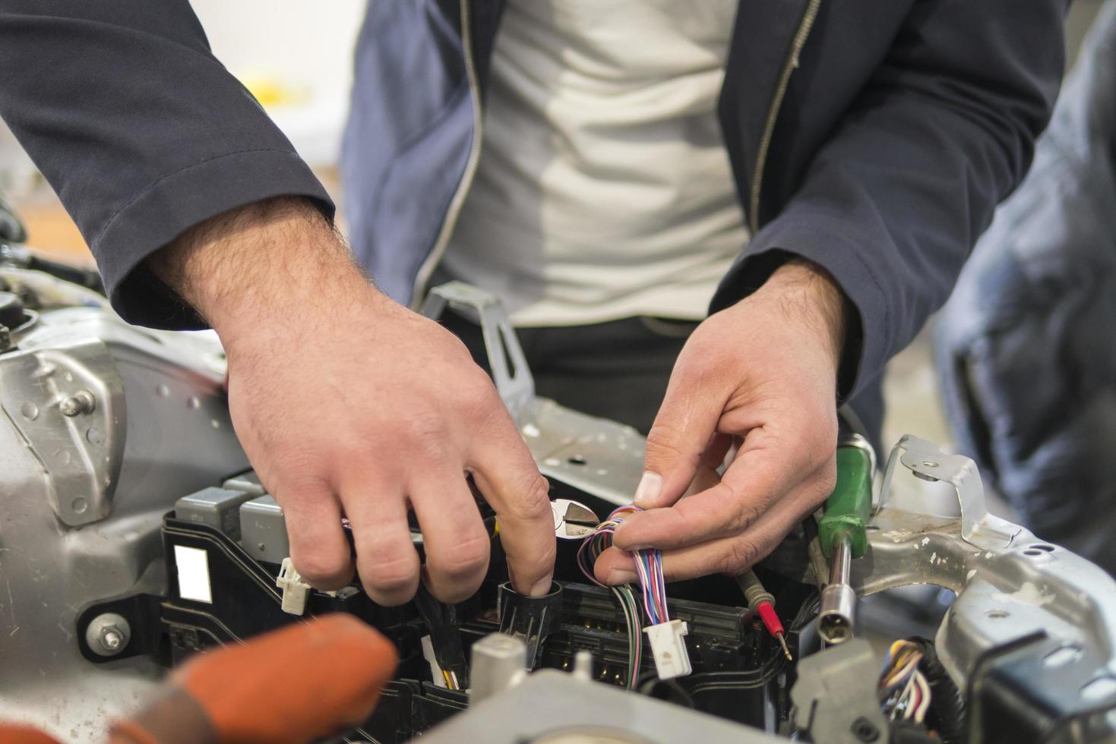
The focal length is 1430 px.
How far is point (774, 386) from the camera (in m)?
0.578
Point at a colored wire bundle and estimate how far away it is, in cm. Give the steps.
Position in the image: (626, 592)
Edges: (611, 515), (635, 684)
Span in pixels = sqrt((635 - 611)^2 + (684 - 515)^2) = 171 px
True span ≈ 6.5 cm
Distance = focal length * true span / span in pixels = 1430 * 6.5 / 171 = 54.4 cm
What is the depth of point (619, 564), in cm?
54.9
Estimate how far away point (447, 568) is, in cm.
52.3
